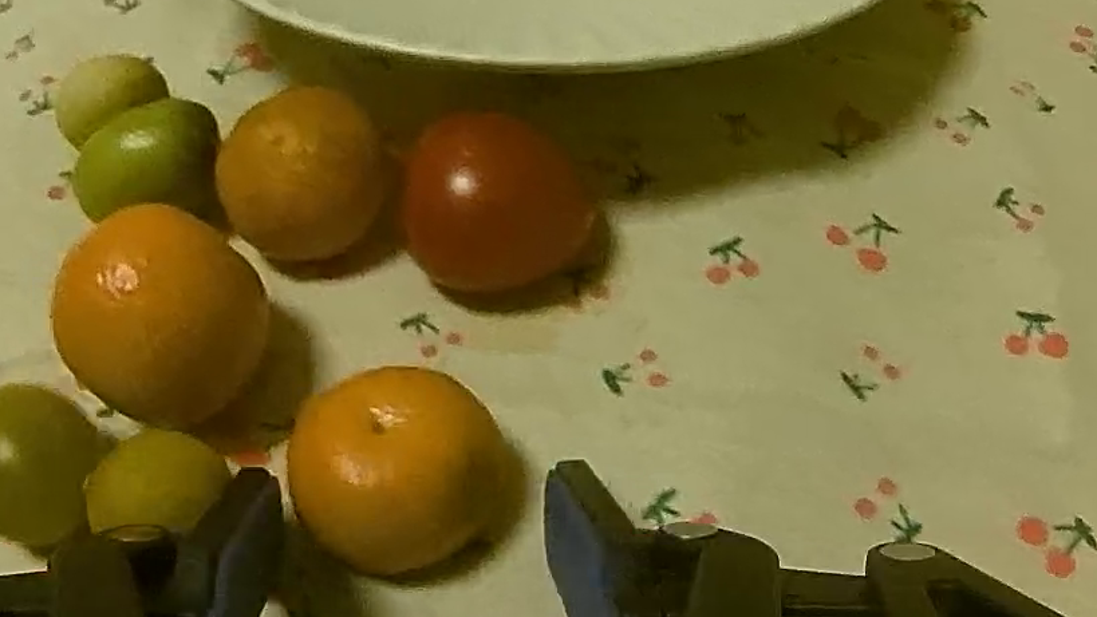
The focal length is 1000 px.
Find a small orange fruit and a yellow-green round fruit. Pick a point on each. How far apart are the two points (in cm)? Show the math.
Small orange fruit: at (161, 317), depth ≈ 16.3 cm
Yellow-green round fruit: at (161, 474), depth ≈ 13.5 cm
Offset in the image plane ≈ 2.1 cm
Depth offset = 16.3 − 13.5 = 2.8 cm
Straight-line distance = √(offset in the image plane² + depth offset²) = √(2.1² + 2.8²) = 3.5 cm
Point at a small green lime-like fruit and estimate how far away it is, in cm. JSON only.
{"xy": [101, 89], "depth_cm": 22.4}
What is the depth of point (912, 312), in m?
0.185
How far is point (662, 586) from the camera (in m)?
0.095
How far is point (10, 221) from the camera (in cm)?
22.4
